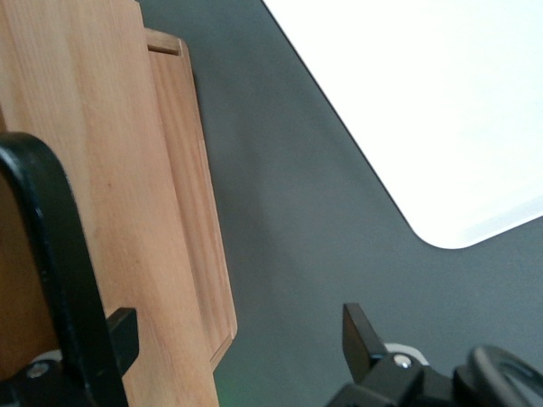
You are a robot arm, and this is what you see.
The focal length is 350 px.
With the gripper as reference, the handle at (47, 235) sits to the left.
